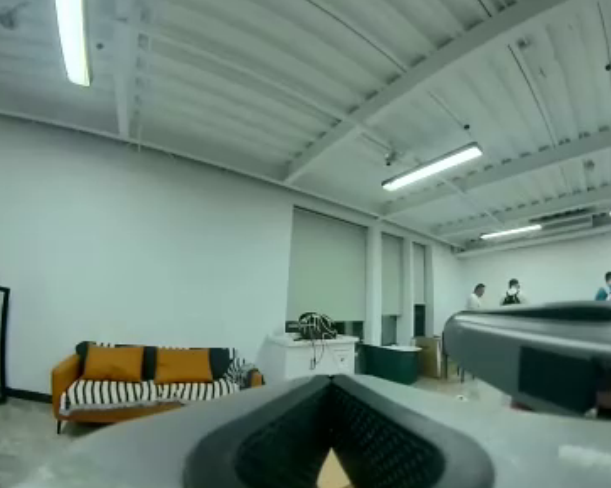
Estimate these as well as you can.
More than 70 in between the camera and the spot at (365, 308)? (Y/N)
Y

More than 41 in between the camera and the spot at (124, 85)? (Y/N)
Y

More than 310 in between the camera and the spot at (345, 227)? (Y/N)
N

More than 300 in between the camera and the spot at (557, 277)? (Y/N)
N

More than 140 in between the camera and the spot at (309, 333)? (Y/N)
N

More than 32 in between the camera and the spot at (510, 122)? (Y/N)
Y

